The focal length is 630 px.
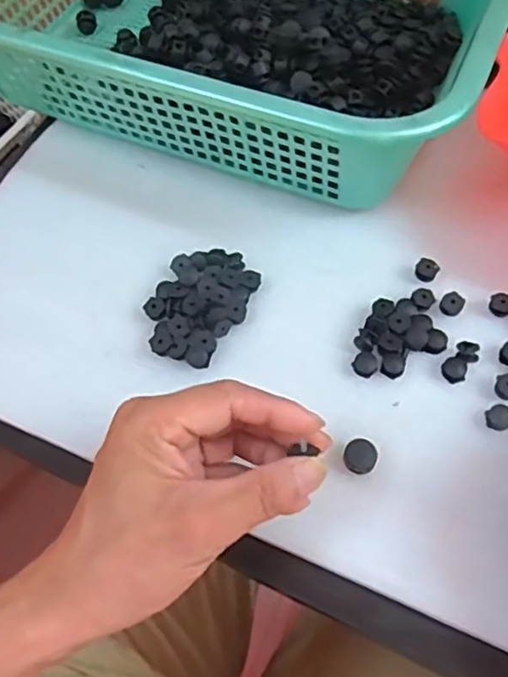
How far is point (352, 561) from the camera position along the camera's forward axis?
32.6 cm

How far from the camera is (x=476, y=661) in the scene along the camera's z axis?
0.308 metres

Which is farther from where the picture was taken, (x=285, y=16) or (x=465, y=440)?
(x=285, y=16)

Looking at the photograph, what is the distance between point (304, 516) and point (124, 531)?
109 mm

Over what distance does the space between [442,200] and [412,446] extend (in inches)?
7.25

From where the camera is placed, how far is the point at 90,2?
54.9cm

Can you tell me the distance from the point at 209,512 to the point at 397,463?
0.130 m

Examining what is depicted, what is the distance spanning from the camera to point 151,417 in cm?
27.0

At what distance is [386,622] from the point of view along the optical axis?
32.1 centimetres

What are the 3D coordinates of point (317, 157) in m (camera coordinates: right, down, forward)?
(0.039, -0.110, 0.380)

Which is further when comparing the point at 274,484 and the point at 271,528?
the point at 271,528

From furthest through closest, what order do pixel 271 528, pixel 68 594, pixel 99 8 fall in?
1. pixel 99 8
2. pixel 271 528
3. pixel 68 594

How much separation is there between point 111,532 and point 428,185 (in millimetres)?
324

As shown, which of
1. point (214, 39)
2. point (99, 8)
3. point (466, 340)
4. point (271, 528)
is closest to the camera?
point (271, 528)

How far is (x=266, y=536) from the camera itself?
1.062ft

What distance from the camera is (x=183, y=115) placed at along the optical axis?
398 mm

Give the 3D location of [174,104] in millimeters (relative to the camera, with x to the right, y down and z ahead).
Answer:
(-50, -148, 390)

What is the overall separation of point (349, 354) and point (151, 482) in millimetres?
160

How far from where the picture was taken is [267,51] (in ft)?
1.515

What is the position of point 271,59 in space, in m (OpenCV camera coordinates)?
(0.013, -0.208, 0.459)

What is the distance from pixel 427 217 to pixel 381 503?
7.77 inches

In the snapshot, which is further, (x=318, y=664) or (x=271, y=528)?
(x=318, y=664)

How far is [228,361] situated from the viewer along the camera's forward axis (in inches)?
14.77
